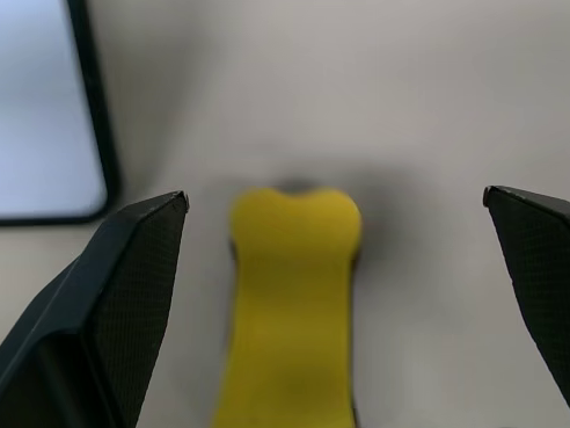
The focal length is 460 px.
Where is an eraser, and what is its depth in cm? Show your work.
Pixel: (293, 318)
Edge pixels: (232, 314), (350, 317)
Apparent size = √((350 - 232)² + (317 - 314)²) = 118 px
Actual size ≈ 2.9 cm
Depth = focal length · actual size / apparent size = 460 · 2.9 / 118 = 11.3 cm
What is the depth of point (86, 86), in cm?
10.4
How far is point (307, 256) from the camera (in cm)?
11.6
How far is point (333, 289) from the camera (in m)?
0.114
